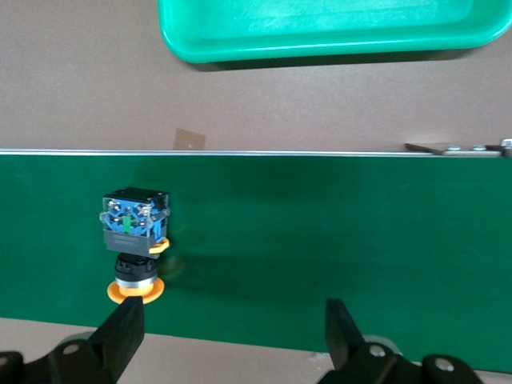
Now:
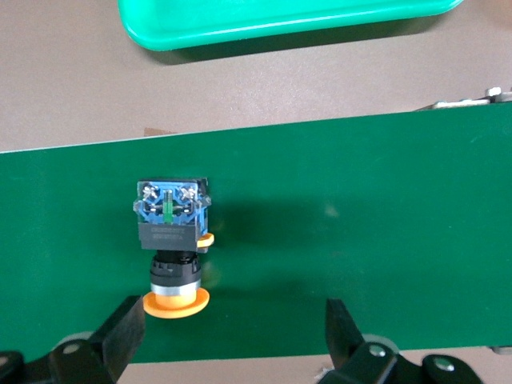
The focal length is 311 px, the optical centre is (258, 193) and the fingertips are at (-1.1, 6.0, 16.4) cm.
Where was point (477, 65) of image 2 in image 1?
[507, 97]
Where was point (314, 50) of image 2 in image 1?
[342, 69]
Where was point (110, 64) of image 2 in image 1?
[148, 66]
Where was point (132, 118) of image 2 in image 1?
[165, 118]
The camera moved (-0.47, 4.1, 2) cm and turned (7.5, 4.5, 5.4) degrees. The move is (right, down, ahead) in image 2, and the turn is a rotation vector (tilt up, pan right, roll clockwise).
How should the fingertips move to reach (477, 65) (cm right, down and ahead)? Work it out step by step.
Same point in image 1: (507, 97)
Lens distortion: small
Corrected for the turn = (507, 97) rotated by (-7.5, -4.5, -5.4) degrees = (455, 124)
Shift in y = 124 − 65 = 59 px
Pixels from centre = 124 − 193 = -69 px
Depth = (focal length × move down − pixels from centre × move ahead) ÷ shift = (311 × 4.1 − (-69) × 2) ÷ 59 = (1275.1 − (-138)) ÷ 59 = 1413.1 ÷ 59 = 24.0 cm
Right of the camera ≈ 17.1 cm
Down from the camera ≈ -10.1 cm
Offset = (right, down, depth) − fingertips = (17.1, -10.1, 24.0) − (-1.1, 6.0, 16.4) = (18.2, -16.1, 7.6) cm
Between the fingers? no
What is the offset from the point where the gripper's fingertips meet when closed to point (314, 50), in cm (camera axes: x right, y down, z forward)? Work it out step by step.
Same point in image 1: (342, 69)
Lens distortion: small
Corrected for the turn = (342, 69) rotated by (-7.5, -4.5, -5.4) degrees = (304, 110)
Shift in y = 110 − 50 = 60 px
Pixels from centre = 110 − 193 = -83 px
Depth = (focal length × move down − pixels from centre × move ahead) ÷ shift = (311 × 4.1 − (-83) × 2) ÷ 60 = (1275.1 − (-166)) ÷ 60 = 1441.1 ÷ 60 = 24.0 cm
Right of the camera ≈ 4.5 cm
Down from the camera ≈ -11.1 cm
Offset = (right, down, depth) − fingertips = (4.5, -11.1, 24.0) − (-1.1, 6.0, 16.4) = (5.6, -17.1, 7.6) cm
Between the fingers? no
